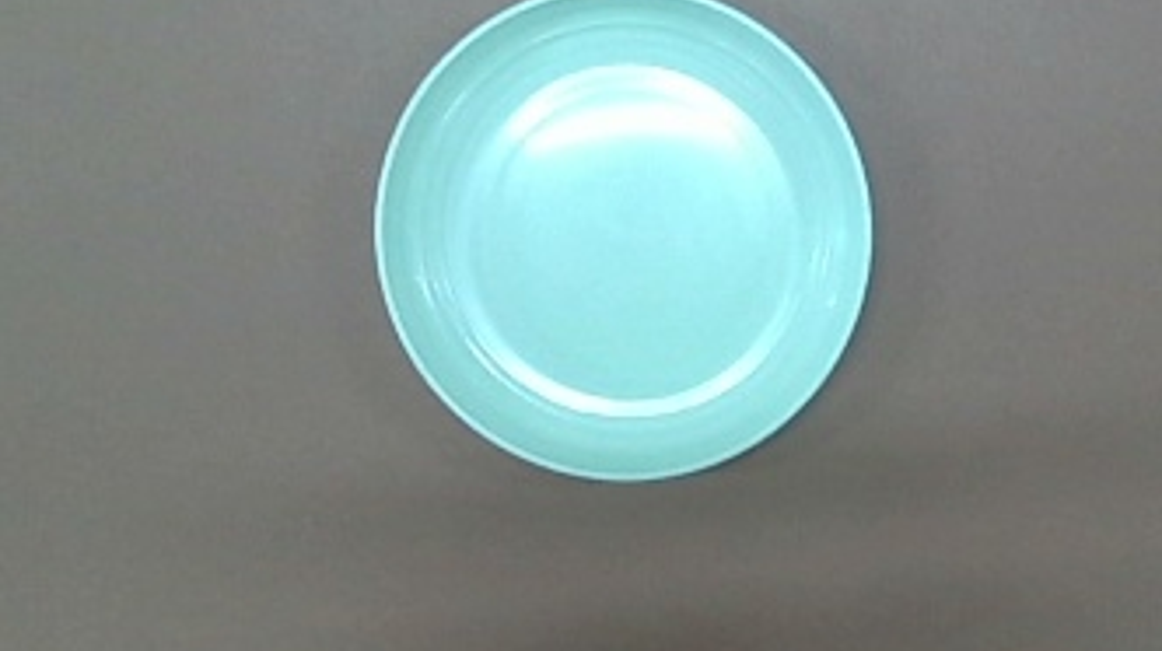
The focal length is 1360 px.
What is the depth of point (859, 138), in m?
0.558
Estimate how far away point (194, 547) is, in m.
0.580
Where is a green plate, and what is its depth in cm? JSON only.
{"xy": [624, 190], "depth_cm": 55.3}
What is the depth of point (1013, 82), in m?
0.555
